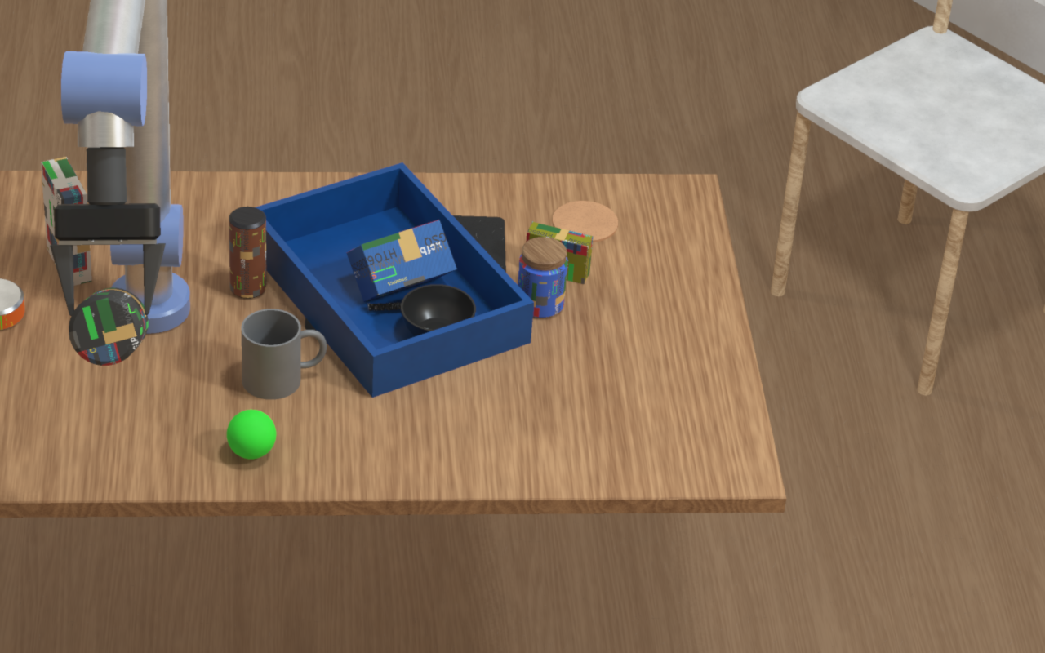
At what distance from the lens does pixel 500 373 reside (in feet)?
12.275

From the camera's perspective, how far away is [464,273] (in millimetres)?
3893

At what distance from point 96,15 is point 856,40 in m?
2.972

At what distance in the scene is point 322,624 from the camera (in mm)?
4419

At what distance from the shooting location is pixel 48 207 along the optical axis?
3.824 meters

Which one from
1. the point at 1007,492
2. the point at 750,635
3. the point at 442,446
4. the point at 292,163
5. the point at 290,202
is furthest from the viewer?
the point at 292,163

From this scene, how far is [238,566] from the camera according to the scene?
14.803 ft

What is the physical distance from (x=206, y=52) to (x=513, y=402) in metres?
2.248

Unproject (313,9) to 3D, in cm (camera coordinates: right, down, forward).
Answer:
(-46.5, -70.6, 588.0)

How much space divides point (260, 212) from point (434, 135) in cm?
177.7

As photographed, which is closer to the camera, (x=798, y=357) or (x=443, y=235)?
(x=443, y=235)

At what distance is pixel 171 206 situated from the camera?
370.9cm

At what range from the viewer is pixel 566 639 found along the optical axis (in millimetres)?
4423

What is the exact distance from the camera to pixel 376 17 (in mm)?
5869

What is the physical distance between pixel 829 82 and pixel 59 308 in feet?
5.710

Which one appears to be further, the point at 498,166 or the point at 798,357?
the point at 498,166

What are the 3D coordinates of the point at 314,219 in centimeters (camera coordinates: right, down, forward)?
(-31.1, -15.9, 395.0)
